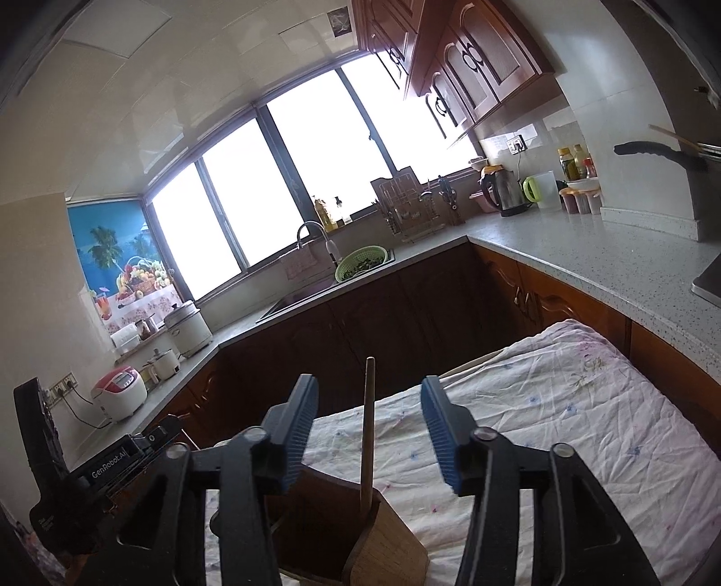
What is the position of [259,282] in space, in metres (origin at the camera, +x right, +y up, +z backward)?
(-0.767, 0.192, -1.894)

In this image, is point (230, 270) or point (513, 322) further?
point (230, 270)

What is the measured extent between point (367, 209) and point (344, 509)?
1821 millimetres

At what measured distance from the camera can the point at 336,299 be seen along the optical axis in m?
1.288

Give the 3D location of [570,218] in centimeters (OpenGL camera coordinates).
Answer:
(68.7, 30.5, -71.1)

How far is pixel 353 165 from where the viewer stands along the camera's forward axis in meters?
1.767

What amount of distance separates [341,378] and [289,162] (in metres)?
1.542

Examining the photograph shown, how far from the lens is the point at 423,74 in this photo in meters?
1.077

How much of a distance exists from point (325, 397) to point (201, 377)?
0.690 metres

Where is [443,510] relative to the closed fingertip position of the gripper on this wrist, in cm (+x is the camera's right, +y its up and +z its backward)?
(8.1, -17.7, -10.1)

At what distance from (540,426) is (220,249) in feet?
7.680

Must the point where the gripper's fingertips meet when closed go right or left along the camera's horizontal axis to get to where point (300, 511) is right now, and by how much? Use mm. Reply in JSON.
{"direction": "left", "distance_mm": 51}

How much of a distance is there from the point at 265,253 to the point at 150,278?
1.037 metres

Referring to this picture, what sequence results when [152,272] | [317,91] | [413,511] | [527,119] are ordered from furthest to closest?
[152,272], [317,91], [527,119], [413,511]

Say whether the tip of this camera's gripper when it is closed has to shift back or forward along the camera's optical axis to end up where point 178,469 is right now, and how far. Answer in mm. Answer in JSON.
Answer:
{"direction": "back", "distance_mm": 72}

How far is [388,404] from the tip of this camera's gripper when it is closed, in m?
0.335

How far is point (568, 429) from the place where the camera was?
235 millimetres

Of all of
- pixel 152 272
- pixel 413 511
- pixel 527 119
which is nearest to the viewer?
pixel 413 511

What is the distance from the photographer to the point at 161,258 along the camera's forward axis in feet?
6.353

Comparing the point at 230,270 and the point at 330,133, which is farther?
the point at 230,270

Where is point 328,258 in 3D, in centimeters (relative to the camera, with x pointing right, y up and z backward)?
(-24.6, 32.6, -176.6)

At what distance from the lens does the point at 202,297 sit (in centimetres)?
206.7

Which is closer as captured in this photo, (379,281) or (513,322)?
(513,322)

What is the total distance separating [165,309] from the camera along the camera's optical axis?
6.056ft

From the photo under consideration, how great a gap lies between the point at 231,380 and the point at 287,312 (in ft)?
1.820

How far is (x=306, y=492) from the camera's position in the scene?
0.542 ft

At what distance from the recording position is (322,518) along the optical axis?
166mm
